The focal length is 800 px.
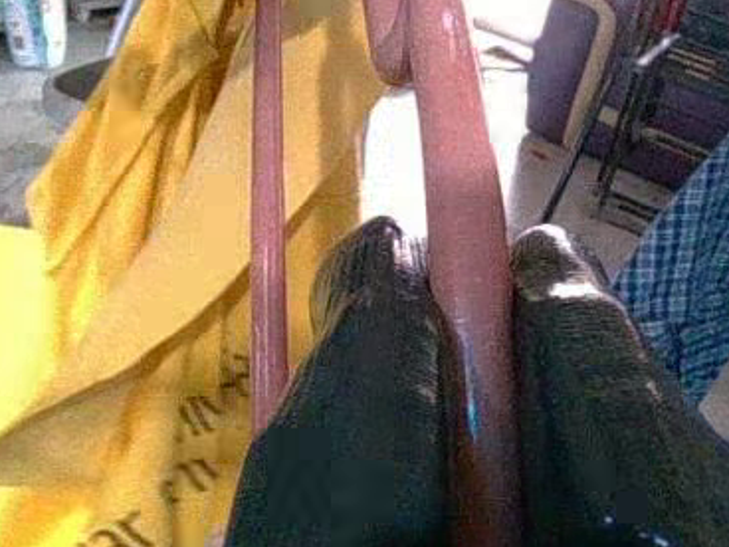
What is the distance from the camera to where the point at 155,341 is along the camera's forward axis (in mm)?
262

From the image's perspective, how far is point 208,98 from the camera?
0.822 ft

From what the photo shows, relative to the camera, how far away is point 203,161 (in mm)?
261

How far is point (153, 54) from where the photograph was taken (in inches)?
9.75

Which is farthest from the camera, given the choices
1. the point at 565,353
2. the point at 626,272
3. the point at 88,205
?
the point at 626,272

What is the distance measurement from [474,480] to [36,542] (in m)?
0.225

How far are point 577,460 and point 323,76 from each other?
20.3cm

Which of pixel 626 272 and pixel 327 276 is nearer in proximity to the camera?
pixel 327 276

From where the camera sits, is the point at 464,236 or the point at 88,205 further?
the point at 88,205

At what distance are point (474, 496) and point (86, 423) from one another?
0.726 feet

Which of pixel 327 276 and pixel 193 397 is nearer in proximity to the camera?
pixel 327 276

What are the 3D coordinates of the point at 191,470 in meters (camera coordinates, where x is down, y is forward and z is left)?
(0.059, 0.248, 0.052)

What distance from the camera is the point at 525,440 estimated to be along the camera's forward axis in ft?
0.226

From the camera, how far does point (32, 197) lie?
27.4 cm

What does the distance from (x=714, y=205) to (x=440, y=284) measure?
2.366 ft

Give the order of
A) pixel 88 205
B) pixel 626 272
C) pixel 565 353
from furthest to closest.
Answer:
pixel 626 272 → pixel 88 205 → pixel 565 353

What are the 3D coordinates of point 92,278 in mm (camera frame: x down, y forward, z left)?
(1, 281, 93)

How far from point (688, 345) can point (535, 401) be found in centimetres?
80.0

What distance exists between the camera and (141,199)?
0.272 m

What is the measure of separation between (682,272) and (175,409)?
0.593m

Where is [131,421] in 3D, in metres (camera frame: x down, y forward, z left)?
(0.048, 0.268, 0.076)

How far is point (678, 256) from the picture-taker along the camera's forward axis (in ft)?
2.380

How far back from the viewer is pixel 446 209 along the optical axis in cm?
8.1
